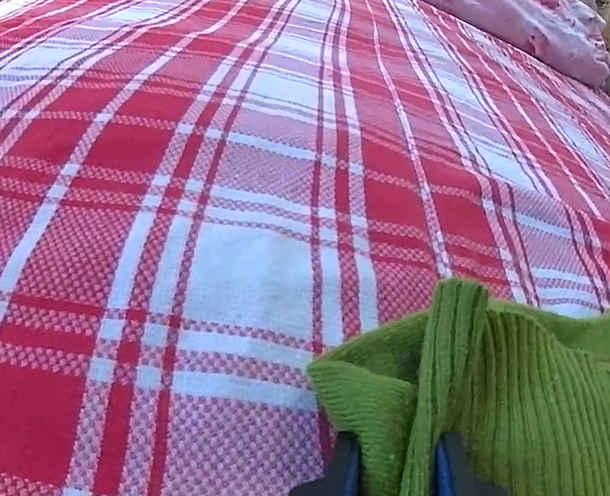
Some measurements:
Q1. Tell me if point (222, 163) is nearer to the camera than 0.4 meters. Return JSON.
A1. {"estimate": true}

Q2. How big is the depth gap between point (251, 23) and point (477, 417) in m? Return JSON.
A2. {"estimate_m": 0.305}

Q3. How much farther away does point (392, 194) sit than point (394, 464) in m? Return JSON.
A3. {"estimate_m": 0.119}

